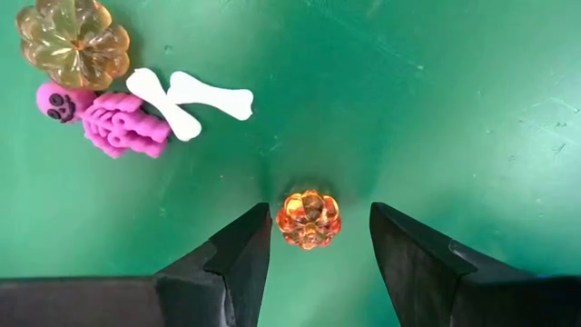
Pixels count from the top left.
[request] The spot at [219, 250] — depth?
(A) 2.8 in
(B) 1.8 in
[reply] A
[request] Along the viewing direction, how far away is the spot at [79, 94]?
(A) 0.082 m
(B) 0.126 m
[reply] A
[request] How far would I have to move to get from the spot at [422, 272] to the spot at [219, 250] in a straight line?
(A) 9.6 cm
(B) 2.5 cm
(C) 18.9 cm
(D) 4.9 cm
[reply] D
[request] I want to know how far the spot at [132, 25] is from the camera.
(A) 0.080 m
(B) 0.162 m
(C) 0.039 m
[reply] A
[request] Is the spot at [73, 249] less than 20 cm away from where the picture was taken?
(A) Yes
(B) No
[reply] A
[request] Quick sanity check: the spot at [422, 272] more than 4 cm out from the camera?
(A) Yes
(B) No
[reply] A
